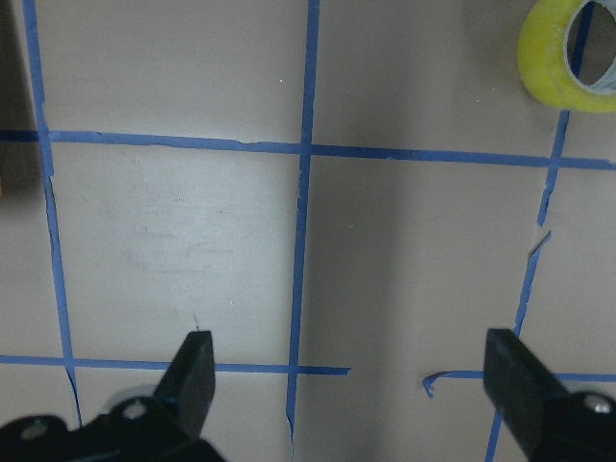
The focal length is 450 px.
Prompt: How far back from the lens is the spot at pixel <598, 79>? [inches]
Response: About 16.4 inches.

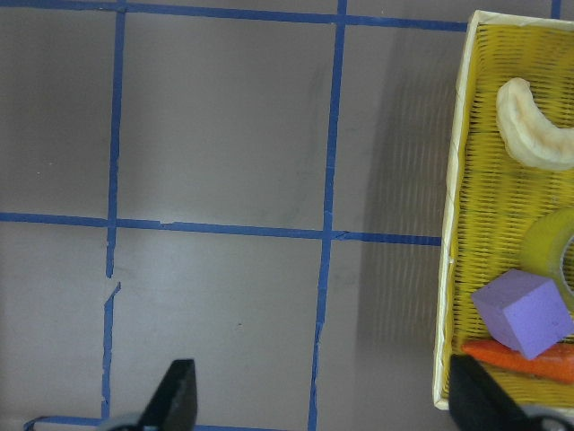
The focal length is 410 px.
Prompt: How far back from the lens is the spot at pixel <249, 346>? [inches]
Response: About 19.0 inches.

